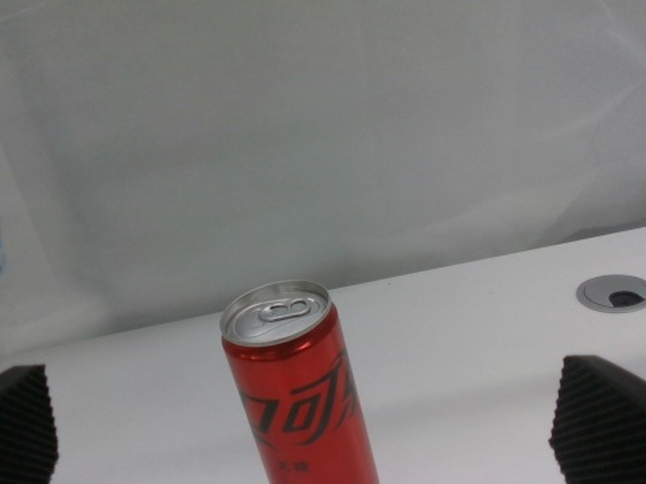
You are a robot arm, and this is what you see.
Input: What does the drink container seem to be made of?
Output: Metal, likely aluminum
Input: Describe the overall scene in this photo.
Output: A red drink can with black lettering stands on a white tabletop in front of a plain grey backdrop. A round grey fitting with a dark opening is set into the table on the right. Dark ridged gripper fingers show at the left and right edges.
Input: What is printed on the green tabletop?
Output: The tabletop is white, not green, and no printing is visible on it.
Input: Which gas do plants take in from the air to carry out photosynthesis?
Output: Carbon dioxide
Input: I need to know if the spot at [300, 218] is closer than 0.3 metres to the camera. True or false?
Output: false
